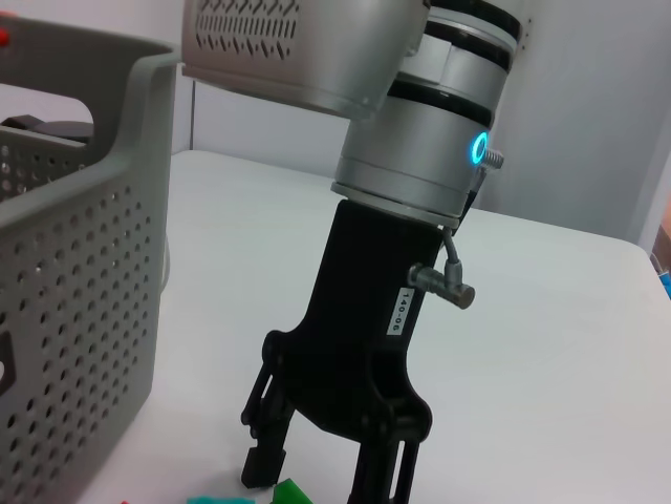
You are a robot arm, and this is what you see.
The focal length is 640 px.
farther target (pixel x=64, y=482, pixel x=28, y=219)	Pixel x=64, y=482
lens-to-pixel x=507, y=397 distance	42.4 centimetres
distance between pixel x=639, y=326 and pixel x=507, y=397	20.0 centimetres
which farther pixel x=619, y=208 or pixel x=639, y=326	Pixel x=619, y=208
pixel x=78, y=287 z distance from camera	24.7 centimetres
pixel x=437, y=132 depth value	23.5 centimetres
